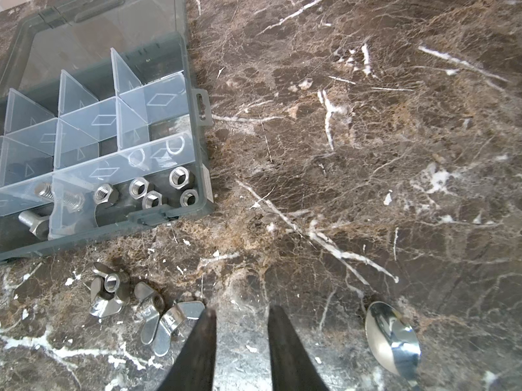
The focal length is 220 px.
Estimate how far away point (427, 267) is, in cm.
18.9
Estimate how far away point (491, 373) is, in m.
0.164
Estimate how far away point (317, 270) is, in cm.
20.5
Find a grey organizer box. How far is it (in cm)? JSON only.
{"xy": [146, 131], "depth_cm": 27.0}
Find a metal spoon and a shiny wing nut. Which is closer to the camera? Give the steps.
Metal spoon: pixel (391, 338), depth ≈ 17.0 cm
Shiny wing nut: pixel (187, 310), depth ≈ 21.1 cm
Compare the depths: 17.0 < 21.1
Closer: metal spoon
